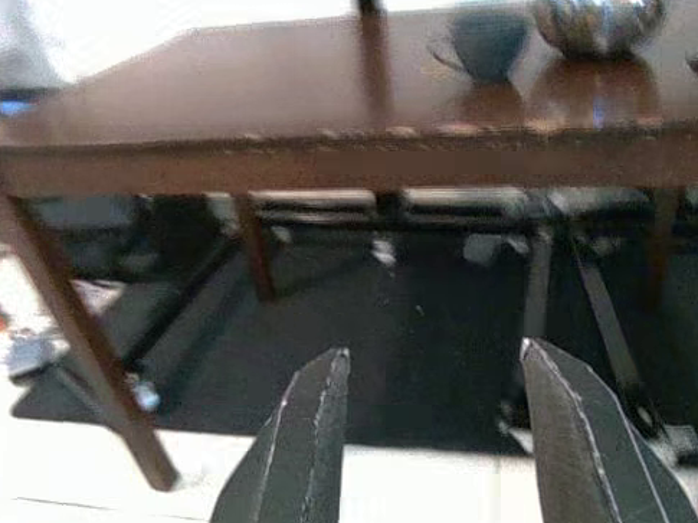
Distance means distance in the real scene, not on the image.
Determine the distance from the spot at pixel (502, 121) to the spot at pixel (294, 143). 21.8 cm
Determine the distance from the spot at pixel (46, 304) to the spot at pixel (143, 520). 42.8 cm
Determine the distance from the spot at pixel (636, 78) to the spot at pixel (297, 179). 38.9 cm
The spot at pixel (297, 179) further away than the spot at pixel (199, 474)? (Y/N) N
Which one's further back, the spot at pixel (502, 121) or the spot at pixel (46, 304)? the spot at pixel (46, 304)
